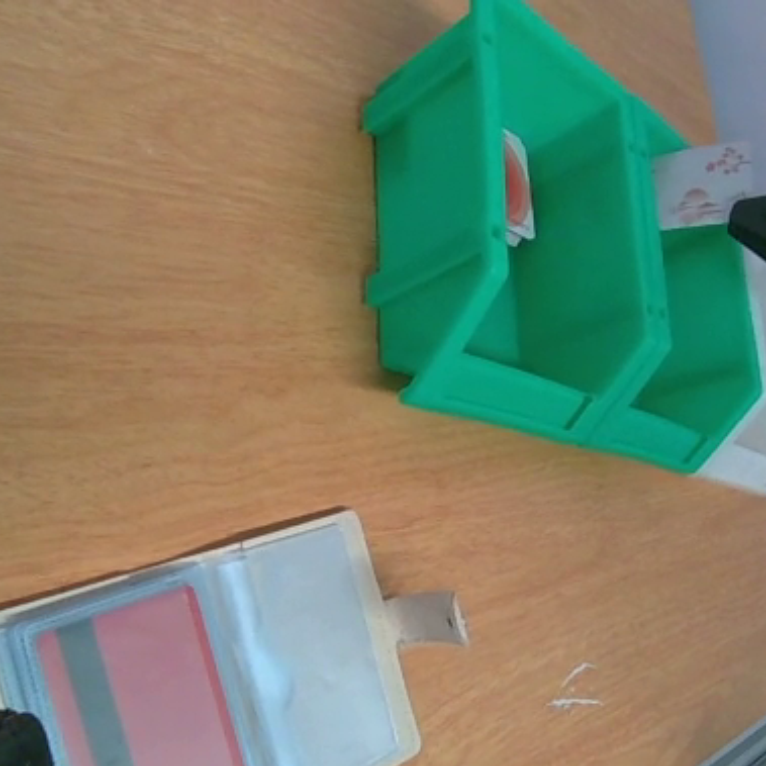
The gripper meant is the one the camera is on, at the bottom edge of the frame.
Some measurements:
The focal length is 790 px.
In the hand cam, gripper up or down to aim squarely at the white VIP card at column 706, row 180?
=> up
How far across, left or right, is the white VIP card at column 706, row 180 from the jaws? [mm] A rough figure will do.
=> 150 mm right
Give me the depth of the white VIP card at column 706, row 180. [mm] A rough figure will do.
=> approx. 421 mm
